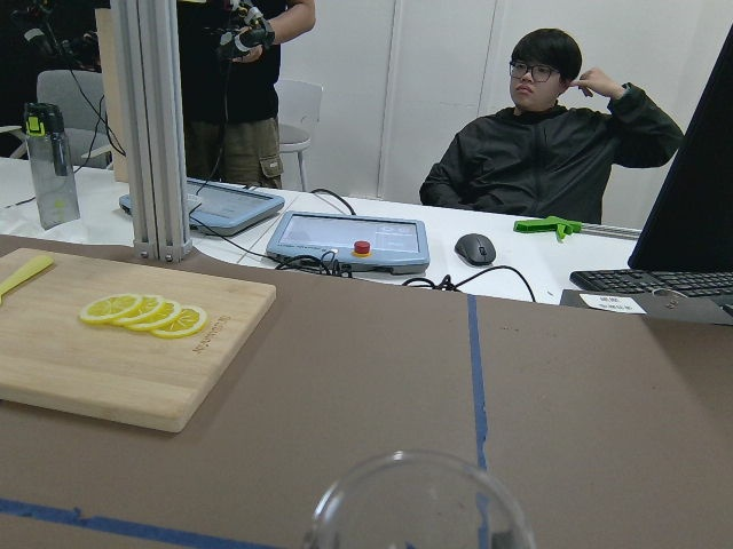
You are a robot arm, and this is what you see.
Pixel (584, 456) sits 42.7 centimeters from the camera.
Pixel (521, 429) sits 45.1 centimeters from the camera.
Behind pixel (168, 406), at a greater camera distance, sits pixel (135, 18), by 14.9 centimeters.
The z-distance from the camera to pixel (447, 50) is 234.1 centimeters.
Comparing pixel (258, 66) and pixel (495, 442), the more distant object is pixel (258, 66).
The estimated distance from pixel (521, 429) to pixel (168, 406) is 29.1 centimeters.
